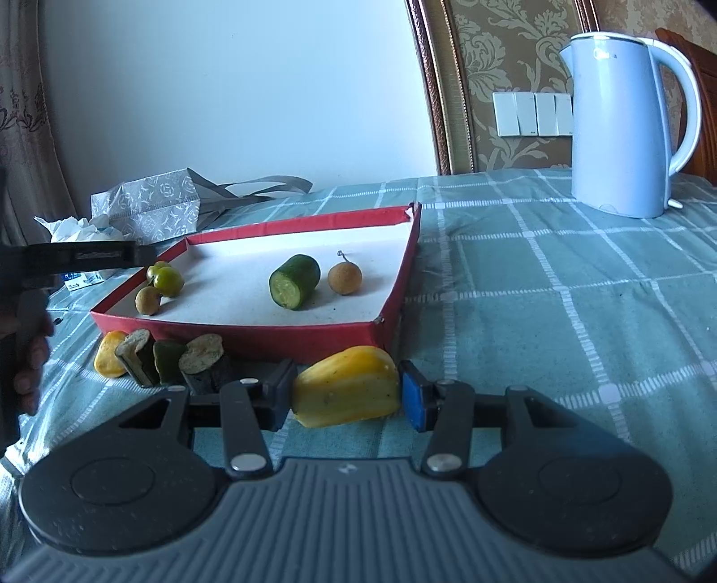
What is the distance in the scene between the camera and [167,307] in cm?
31.7

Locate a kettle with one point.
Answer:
(623, 126)

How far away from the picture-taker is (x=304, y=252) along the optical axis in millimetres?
357

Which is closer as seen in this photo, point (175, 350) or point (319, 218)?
point (175, 350)

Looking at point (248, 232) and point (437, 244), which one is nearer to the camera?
point (437, 244)

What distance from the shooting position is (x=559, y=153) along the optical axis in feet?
1.764

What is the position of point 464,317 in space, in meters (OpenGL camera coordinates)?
(0.080, -0.021, -0.216)

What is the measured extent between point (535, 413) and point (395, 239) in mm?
274

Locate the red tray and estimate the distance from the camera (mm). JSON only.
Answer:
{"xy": [287, 334], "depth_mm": 191}

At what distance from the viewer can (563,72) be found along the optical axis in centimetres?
45.2

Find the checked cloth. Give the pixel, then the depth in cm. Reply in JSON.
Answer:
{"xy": [560, 314], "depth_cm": 19.3}

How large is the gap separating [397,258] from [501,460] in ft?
0.835

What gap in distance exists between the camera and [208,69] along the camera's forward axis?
0.653m

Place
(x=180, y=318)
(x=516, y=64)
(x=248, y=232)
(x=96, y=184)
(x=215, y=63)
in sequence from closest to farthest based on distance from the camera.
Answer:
1. (x=180, y=318)
2. (x=248, y=232)
3. (x=516, y=64)
4. (x=215, y=63)
5. (x=96, y=184)

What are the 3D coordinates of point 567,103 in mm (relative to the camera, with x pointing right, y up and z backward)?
(432, 359, -476)

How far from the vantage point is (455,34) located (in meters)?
0.465

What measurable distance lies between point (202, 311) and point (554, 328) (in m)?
0.291

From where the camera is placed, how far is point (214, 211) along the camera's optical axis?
579mm

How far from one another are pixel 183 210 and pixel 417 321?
0.479 metres

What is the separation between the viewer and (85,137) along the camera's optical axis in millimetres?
789
